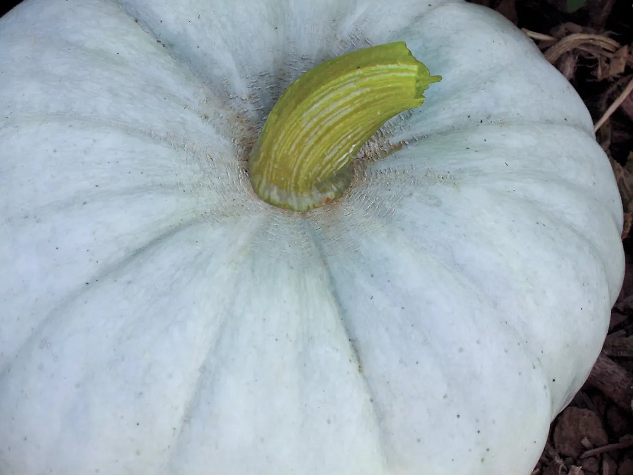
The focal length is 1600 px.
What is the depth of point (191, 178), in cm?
69.9
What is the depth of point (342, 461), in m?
0.651
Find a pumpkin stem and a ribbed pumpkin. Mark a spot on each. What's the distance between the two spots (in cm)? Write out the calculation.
Pumpkin stem: pixel (332, 122), depth ≈ 68.8 cm
Ribbed pumpkin: pixel (249, 291), depth ≈ 66.2 cm
Difference in the image plane ≈ 7.8 cm
Depth difference = 68.8 − 66.2 = 2.6 cm
Straight-line distance = √(difference in the image plane² + depth difference²) = √(7.8² + 2.6²) = 8.2 cm
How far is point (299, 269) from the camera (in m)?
0.675
